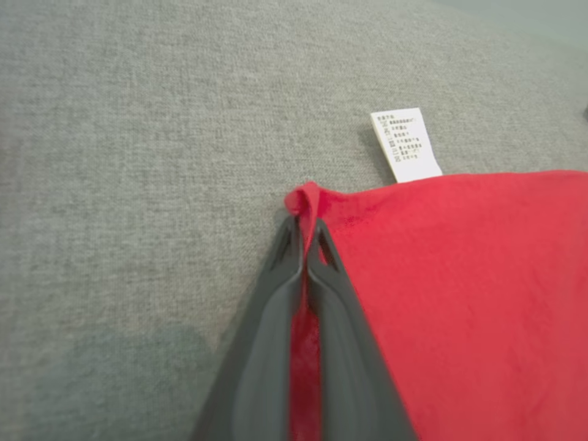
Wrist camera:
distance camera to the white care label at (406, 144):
12.2 cm
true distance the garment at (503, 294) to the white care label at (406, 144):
7.0 cm
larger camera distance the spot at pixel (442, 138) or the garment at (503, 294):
The spot at pixel (442, 138)
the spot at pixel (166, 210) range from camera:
8.9 cm
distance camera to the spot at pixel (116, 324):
7.5 cm
